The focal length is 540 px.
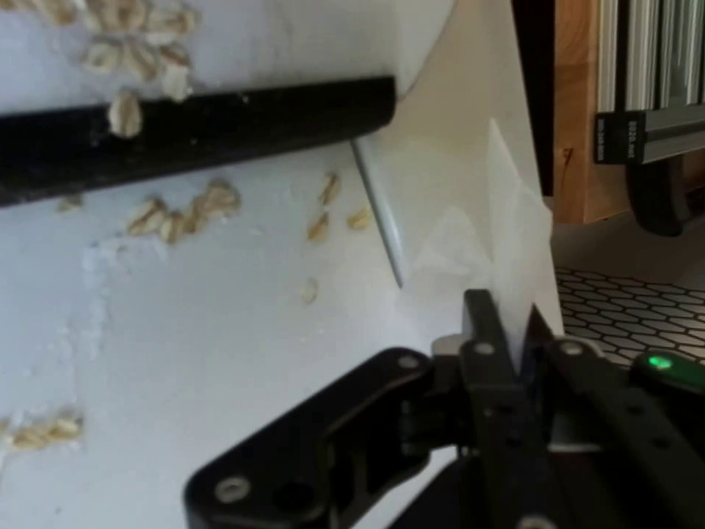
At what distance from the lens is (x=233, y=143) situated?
134 millimetres

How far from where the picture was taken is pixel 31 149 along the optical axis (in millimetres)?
110

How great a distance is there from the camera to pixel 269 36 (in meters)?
0.14

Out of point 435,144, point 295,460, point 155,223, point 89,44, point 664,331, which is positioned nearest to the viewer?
point 295,460

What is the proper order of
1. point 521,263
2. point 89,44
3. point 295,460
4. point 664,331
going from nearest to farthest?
point 295,460 → point 89,44 → point 521,263 → point 664,331

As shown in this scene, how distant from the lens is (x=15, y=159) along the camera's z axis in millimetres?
108

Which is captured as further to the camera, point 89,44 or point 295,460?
point 89,44

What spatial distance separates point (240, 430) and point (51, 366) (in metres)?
0.05

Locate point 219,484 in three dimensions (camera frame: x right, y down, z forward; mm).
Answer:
(-21, 34, 86)

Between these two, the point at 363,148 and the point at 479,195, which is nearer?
the point at 363,148

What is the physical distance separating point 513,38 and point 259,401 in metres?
0.16

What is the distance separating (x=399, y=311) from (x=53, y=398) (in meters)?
0.10

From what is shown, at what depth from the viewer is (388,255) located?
18.2 centimetres

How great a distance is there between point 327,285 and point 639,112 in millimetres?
299

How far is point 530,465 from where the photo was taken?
79 millimetres

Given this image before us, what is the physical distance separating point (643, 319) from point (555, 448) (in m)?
0.74

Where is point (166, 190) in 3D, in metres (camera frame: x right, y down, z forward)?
(-0.045, -0.018, 0.135)

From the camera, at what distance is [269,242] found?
0.15 m

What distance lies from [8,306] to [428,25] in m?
0.14

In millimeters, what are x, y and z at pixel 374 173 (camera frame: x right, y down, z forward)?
(7, -29, 173)

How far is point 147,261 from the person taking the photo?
0.14m

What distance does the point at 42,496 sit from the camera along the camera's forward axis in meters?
0.13

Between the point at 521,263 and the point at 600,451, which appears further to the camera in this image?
the point at 521,263
